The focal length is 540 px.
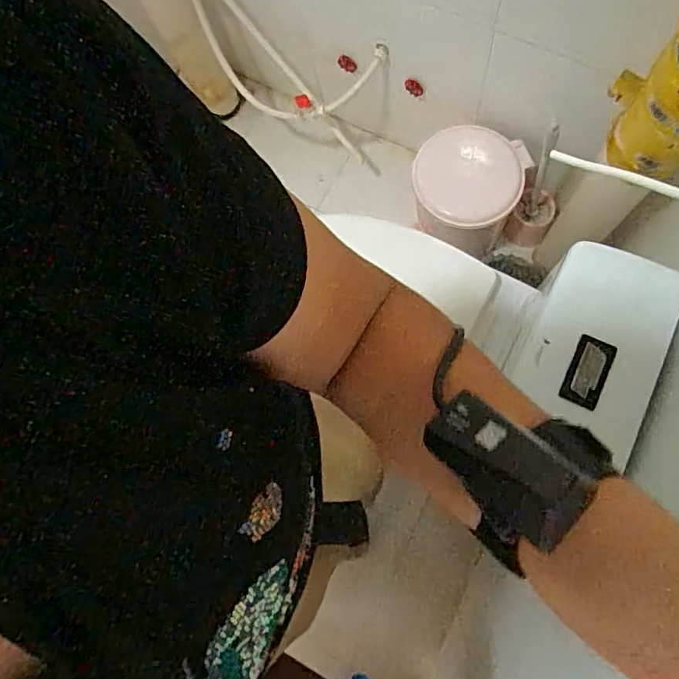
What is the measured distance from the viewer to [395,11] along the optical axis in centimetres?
108.3

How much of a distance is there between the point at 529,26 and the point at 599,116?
0.24 meters

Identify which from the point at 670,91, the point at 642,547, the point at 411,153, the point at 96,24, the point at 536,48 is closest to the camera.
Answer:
the point at 96,24

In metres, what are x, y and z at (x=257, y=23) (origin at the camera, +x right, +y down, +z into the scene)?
(-0.199, -0.782, 1.285)

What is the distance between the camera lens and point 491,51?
3.467 ft

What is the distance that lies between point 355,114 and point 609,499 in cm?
145.5

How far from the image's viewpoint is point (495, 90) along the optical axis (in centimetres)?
115.0

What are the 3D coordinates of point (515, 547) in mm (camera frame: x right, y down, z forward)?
(80, 91, 244)

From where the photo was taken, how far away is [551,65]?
101.3 centimetres

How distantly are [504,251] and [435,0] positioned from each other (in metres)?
0.66

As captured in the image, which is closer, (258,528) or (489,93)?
(258,528)

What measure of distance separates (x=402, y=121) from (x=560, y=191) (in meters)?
0.47

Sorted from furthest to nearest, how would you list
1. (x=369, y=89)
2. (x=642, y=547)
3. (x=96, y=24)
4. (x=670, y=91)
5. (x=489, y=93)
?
1. (x=369, y=89)
2. (x=489, y=93)
3. (x=670, y=91)
4. (x=642, y=547)
5. (x=96, y=24)

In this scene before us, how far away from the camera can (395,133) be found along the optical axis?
1.50 m

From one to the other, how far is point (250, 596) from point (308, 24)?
1296 millimetres

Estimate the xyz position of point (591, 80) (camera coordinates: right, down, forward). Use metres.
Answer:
(0.514, -0.527, 0.992)

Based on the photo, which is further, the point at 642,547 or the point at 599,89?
the point at 599,89

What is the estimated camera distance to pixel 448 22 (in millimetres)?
1043

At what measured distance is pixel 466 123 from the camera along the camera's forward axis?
1265 mm

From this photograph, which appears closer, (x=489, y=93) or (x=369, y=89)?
(x=489, y=93)

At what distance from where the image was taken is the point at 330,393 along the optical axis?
0.33 m

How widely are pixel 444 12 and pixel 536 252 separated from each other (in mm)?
660

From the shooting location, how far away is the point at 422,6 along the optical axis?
103.6cm
